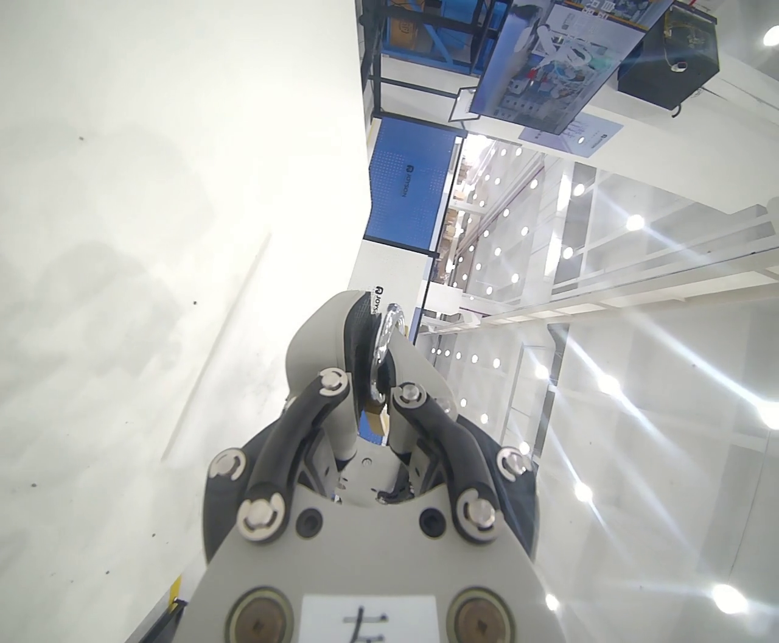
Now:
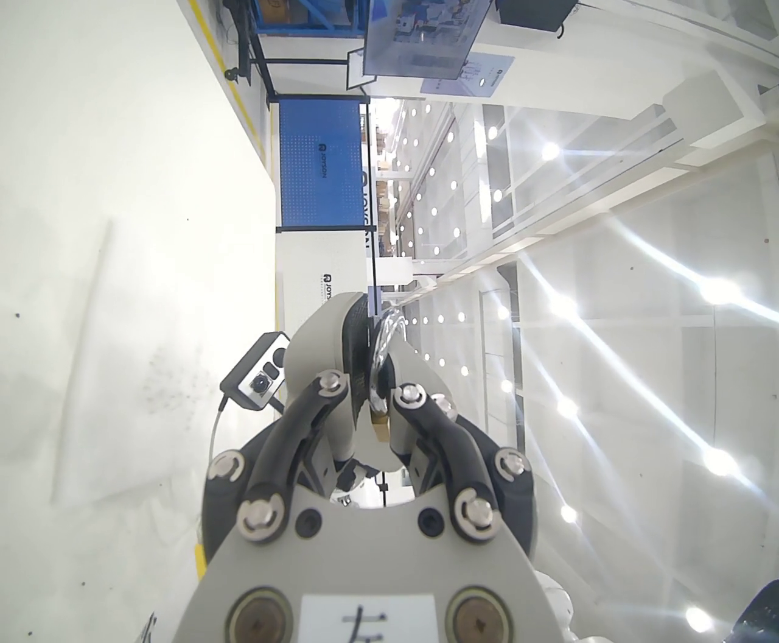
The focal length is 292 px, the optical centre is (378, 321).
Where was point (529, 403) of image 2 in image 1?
[543, 474]
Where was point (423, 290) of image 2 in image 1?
[465, 325]
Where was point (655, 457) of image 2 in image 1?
[661, 572]
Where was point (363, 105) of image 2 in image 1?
[459, 138]
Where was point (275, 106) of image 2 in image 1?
[377, 121]
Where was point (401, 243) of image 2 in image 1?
[455, 274]
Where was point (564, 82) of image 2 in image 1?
[668, 161]
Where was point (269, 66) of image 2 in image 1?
[382, 84]
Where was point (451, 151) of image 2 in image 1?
[531, 197]
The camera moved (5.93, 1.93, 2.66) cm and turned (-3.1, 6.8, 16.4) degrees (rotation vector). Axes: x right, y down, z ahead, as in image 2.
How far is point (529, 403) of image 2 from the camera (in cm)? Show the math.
Match in image 1: (543, 474)
Lens distortion: small
Without the rotation = (543, 474) rotated by (3.1, -6.8, -16.4) degrees = (528, 403)
Disparity in x = 528 − 529 = -1 px, too small to triangulate
Estimated depth ≈ 639.5 cm
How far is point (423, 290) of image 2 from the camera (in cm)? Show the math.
Match in image 1: (465, 325)
Lens distortion: small
Without the rotation = (465, 325) rotated by (3.1, -6.8, -16.4) degrees = (424, 290)
Disparity in x = 424 − 423 = 1 px, too small to triangulate
Estimated depth ≈ 862.2 cm
